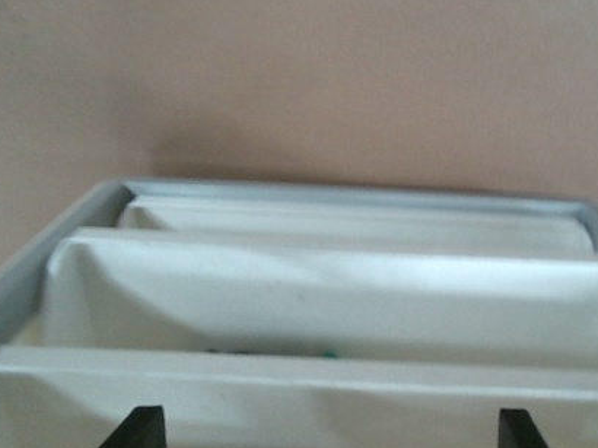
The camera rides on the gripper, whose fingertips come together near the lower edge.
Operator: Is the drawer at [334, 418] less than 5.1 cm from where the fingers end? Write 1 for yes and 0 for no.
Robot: 1
